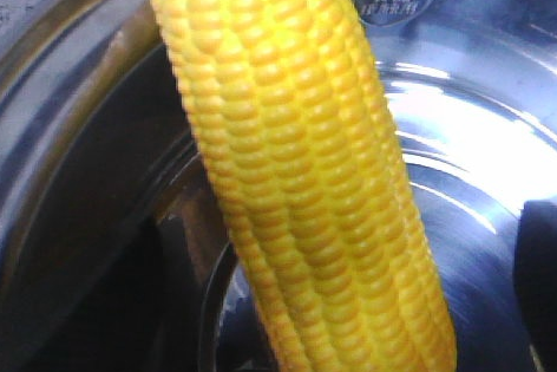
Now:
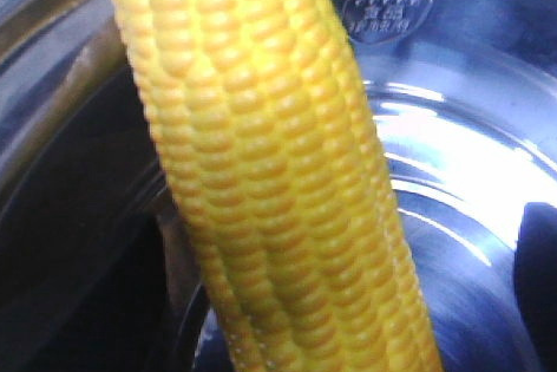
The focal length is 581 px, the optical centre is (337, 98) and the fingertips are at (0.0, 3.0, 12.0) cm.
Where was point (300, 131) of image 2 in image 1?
[317, 101]
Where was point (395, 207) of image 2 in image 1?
[406, 176]
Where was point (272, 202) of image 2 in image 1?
[293, 164]
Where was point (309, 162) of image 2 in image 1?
[326, 128]
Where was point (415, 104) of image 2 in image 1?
[423, 82]
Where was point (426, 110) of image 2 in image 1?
[433, 88]
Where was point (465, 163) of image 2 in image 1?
[472, 139]
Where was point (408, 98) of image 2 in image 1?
[416, 77]
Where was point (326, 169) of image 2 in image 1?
[341, 135]
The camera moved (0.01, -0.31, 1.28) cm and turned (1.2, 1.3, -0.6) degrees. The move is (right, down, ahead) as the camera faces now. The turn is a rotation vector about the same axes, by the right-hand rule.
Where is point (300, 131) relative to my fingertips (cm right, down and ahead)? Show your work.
Same point in image 1: (317, 101)
Lens distortion: small
Without the rotation = (317, 101) rotated by (-1.2, -1.3, 0.6) degrees = (304, 113)
Disparity in y = 113 - 131 = -18 px
Pixels from centre = 113 - 98 = 15 px
Depth = (focal length × move down - pixels from centre × move ahead) / disparity = (581 × (-0.31) - 15 × 1.28) / (-18) = (-180.11 - 19.2) / (-18) = -199.31 / (-18) = 11.1 cm
Right of the camera = (x - centre x) × depth / focal length = (300 - 337) × 11.1 / 581 = -0.7 cm
Down from the camera = (y - centre y) × depth / focal length = (131 - 98) × 11.1 / 581 = 0.6 cm
From the fingertips = (right, down, depth) - fingertips = (-0.7, 0.6, 11.1) - (0.0, 3.0, 12.0) = (-0.7, -2.4, -0.9) cm
Would the fingertips close on that exact spot? no
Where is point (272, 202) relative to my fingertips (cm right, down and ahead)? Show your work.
Same point in image 1: (293, 164)
Lens distortion: small
Without the rotation = (293, 164) rotated by (-1.2, -1.3, 0.6) degrees = (279, 176)
Disparity in y = 176 - 202 = -26 px
Pixels from centre = 176 - 98 = 78 px
Depth = (focal length × move down - pixels from centre × move ahead) / disparity = (581 × (-0.31) - 78 × 1.28) / (-26) = (-180.11 - 99.84) / (-26) = -279.95 / (-26) = 10.8 cm
Right of the camera = (x - centre x) × depth / focal length = (272 - 337) × 10.8 / 581 = -1.2 cm
Down from the camera = (y - centre y) × depth / focal length = (202 - 98) × 10.8 / 581 = 1.9 cm
From the fingertips = (right, down, depth) - fingertips = (-1.2, 1.9, 10.8) - (0.0, 3.0, 12.0) = (-1.2, -1.1, -1.2) cm
Would the fingertips close on that exact spot? maybe
